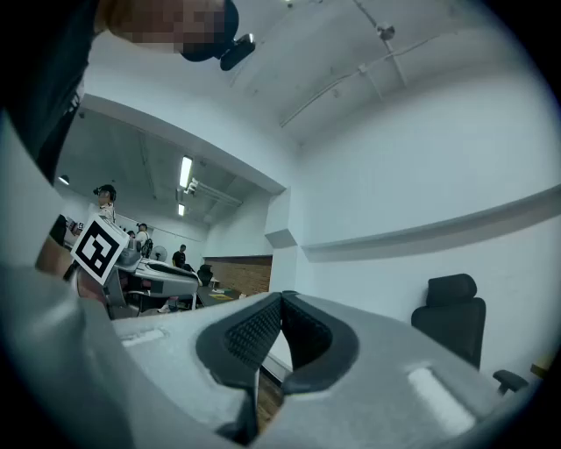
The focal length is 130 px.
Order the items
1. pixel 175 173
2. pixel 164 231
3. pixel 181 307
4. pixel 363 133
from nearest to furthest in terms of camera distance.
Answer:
pixel 363 133, pixel 181 307, pixel 175 173, pixel 164 231

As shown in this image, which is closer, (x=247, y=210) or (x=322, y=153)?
(x=322, y=153)

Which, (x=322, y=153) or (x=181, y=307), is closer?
(x=322, y=153)

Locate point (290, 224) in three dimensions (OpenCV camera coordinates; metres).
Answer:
(0.093, 0.019, 1.323)

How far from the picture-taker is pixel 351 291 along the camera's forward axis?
93.5 centimetres

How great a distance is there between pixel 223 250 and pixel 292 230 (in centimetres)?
273.5

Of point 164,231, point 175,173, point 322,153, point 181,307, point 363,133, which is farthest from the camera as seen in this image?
point 164,231

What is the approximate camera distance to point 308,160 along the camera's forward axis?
1726 millimetres

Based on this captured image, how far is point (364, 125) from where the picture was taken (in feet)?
3.779

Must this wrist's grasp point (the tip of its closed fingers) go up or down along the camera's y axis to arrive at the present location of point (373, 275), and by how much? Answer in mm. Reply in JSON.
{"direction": "down", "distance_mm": 354}

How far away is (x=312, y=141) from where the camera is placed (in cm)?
183.7

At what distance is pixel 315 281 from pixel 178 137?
1944 millimetres

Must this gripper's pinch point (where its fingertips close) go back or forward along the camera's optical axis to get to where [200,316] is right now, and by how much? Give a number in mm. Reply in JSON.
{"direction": "back", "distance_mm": 47}

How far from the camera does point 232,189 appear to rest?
3.376 meters

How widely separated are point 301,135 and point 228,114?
1168mm

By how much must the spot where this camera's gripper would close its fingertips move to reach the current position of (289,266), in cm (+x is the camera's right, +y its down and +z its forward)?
(9.2, 38.7, 120.0)

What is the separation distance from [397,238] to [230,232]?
130.60 inches

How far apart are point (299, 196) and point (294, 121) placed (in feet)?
4.020

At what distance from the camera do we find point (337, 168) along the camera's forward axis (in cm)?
129.2

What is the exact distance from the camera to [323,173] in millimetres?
1438

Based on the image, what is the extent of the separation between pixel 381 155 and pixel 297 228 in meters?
1.072

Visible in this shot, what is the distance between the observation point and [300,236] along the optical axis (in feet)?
4.498

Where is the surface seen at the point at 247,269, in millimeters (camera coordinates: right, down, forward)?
(-628, 868, 2338)

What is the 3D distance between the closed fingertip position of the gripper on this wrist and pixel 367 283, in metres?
1.103

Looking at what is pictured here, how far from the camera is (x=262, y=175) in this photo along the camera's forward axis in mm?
1397

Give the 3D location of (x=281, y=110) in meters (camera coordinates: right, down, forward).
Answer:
(0.007, -1.729, 1.673)

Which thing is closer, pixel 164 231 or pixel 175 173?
pixel 175 173
